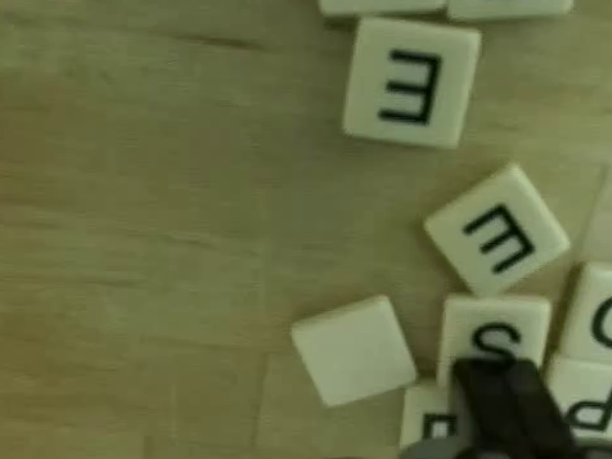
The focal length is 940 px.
Width-wise, the plain block located at (349, 340) comes in at 1.8cm.
To fit around the tile located at (412, 57), the fingers should spread 1.9cm.
